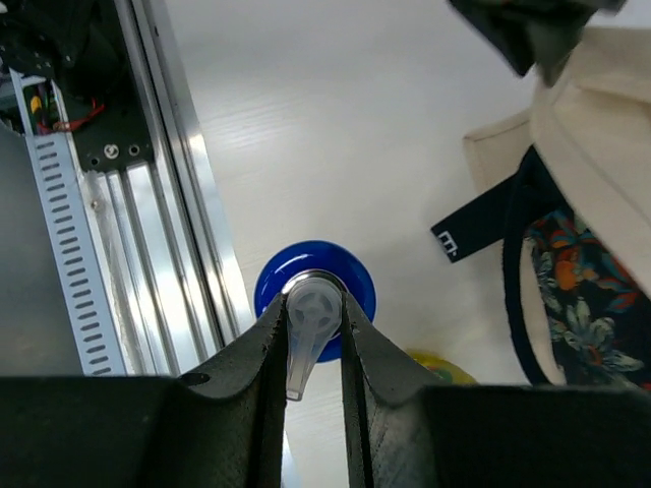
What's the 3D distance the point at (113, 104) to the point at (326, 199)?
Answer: 9.0 in
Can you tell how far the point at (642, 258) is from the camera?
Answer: 7.6 in
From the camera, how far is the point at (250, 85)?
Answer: 15.8 in
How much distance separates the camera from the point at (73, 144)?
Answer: 15.3 in
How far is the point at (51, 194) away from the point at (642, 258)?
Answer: 18.6 in
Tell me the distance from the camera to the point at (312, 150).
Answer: 15.6 in
